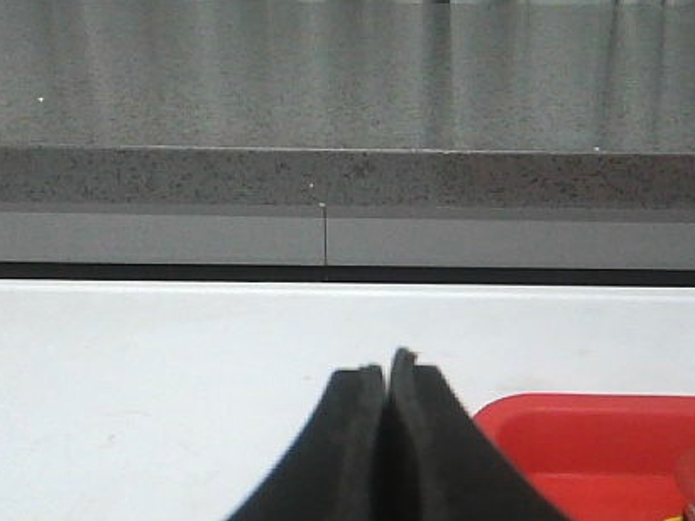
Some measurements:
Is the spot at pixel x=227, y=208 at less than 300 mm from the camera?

no

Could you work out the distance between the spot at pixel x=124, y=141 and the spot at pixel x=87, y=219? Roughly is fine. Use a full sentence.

The estimated distance from the spot at pixel x=87, y=219 to the spot at pixel x=124, y=141 is 63 mm.

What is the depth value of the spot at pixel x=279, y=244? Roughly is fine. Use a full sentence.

The distance between the lens and the spot at pixel x=279, y=244 is 578 mm.

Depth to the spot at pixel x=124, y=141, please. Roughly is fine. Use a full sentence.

The distance from the camera to the spot at pixel x=124, y=141 is 551 mm.

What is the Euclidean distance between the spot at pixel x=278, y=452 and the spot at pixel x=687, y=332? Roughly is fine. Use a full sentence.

The estimated distance from the spot at pixel x=687, y=332 to the spot at pixel x=278, y=452 is 266 mm.

